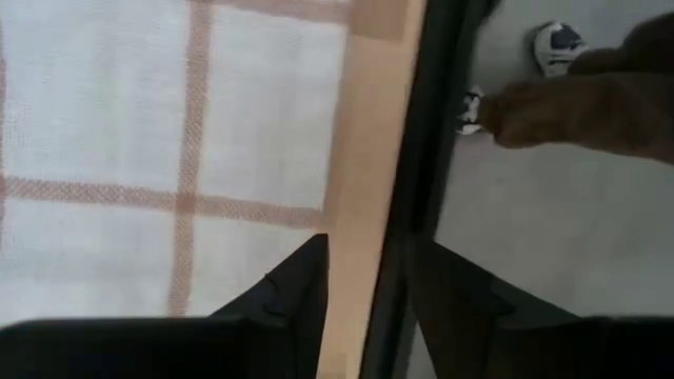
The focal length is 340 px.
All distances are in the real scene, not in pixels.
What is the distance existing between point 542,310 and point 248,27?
11.5cm

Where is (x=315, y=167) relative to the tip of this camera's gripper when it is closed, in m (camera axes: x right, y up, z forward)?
(-0.019, 0.028, 0.017)

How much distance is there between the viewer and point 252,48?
11.5 centimetres

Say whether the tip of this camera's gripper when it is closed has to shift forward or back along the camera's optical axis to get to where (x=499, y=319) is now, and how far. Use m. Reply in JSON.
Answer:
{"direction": "back", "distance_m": 0.052}

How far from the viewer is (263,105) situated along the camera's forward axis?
119 millimetres

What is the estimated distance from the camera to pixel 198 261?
12.7 cm

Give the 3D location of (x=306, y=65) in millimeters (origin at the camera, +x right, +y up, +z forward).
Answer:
(-12, 45, 119)

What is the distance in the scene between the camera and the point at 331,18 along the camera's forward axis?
117 millimetres

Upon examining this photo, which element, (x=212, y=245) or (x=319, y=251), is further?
(x=212, y=245)

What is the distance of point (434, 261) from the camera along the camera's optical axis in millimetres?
84

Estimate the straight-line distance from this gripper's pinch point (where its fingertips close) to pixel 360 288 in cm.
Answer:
3.3

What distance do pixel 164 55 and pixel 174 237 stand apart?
0.06 metres

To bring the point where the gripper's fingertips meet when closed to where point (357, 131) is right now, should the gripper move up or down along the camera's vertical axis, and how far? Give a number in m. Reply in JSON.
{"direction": "up", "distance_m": 0.042}

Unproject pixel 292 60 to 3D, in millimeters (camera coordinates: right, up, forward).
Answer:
(-17, 46, 118)

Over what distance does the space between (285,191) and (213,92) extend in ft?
0.14

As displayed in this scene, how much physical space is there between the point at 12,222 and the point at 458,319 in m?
0.14

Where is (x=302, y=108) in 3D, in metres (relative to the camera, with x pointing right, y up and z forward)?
(-0.013, 0.030, 0.122)

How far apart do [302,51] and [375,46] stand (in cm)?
2.6

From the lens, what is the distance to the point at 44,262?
0.12 m

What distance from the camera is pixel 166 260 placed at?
0.12 m

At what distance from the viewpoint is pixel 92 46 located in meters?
0.11

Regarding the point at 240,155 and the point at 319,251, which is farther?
the point at 240,155

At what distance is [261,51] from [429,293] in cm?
9.3

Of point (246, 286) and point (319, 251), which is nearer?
point (319, 251)

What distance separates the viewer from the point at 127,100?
4.42 inches
